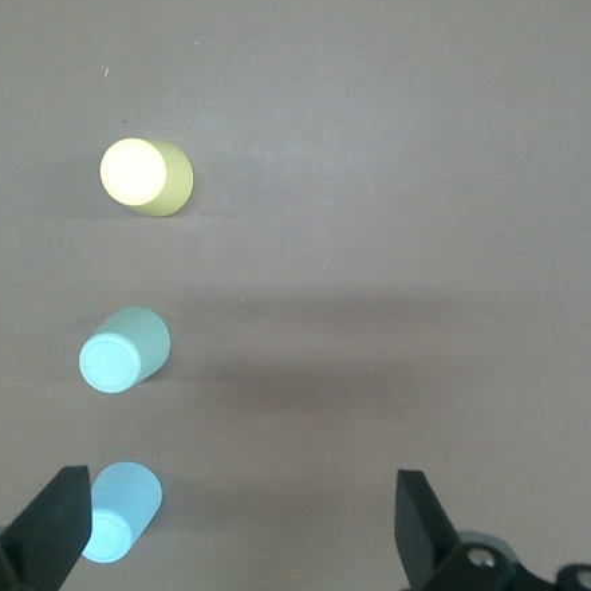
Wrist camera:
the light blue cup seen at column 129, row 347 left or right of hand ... left
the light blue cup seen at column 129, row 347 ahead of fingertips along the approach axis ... 30.1 centimetres
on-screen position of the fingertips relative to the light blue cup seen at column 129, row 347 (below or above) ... below
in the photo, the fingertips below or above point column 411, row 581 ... above
